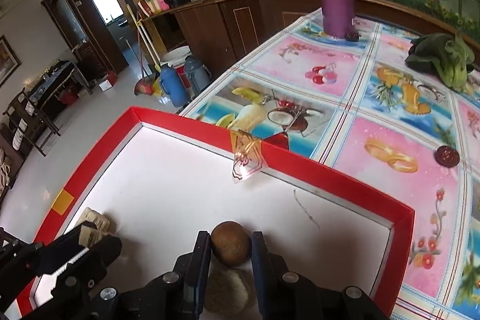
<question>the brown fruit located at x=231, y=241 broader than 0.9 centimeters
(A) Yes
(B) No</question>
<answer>(A) Yes</answer>
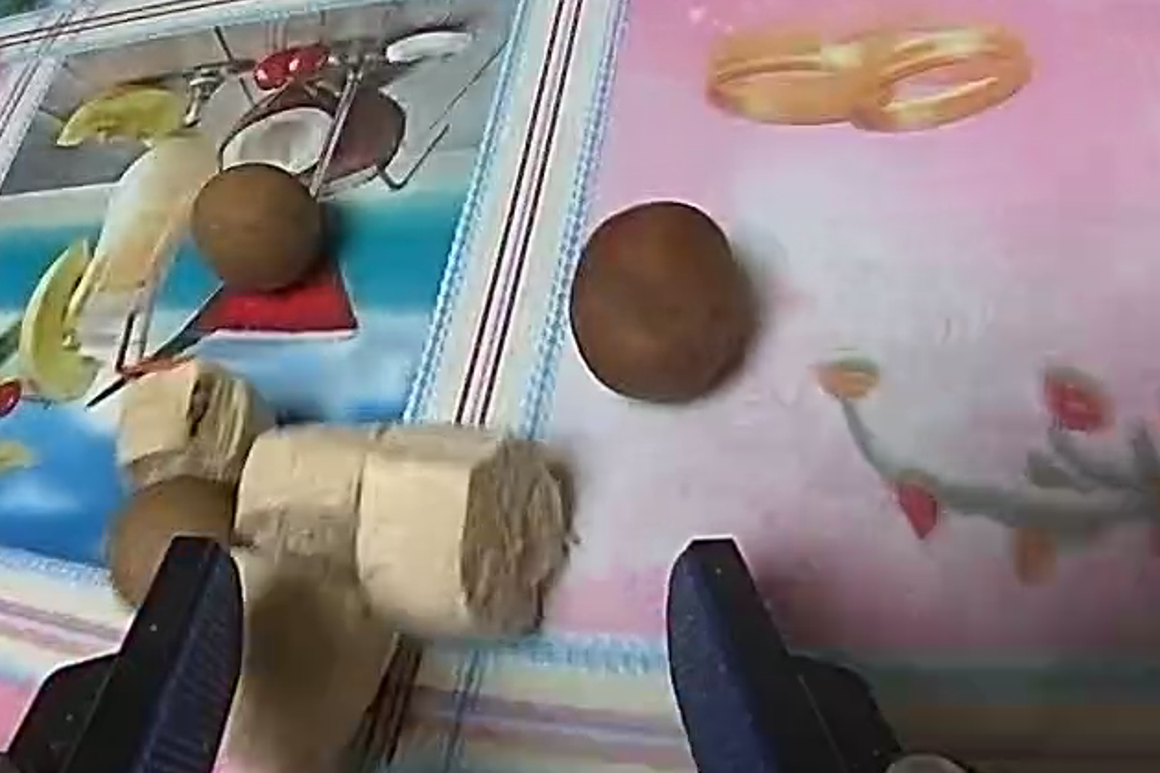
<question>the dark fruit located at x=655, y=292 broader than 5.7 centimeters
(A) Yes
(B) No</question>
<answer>(B) No</answer>
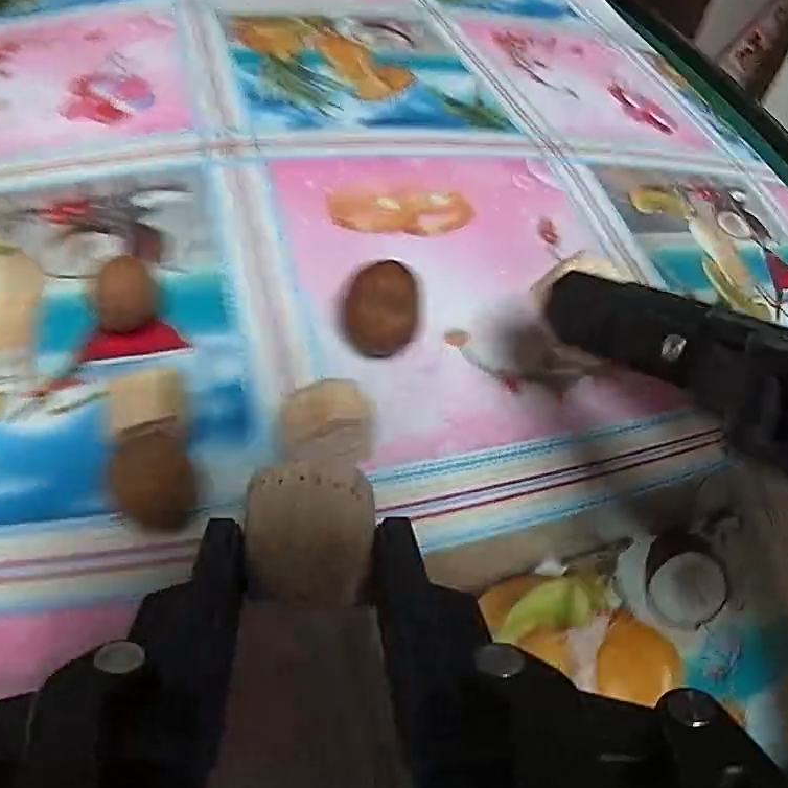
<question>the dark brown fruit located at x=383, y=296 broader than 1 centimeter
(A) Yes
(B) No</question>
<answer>(A) Yes</answer>
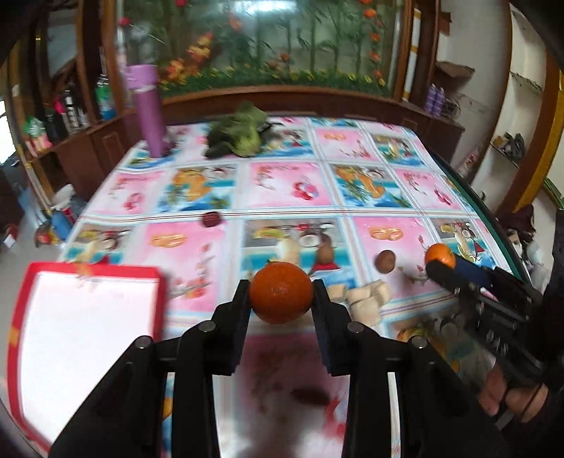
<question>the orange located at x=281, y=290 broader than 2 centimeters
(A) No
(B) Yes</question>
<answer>(B) Yes</answer>
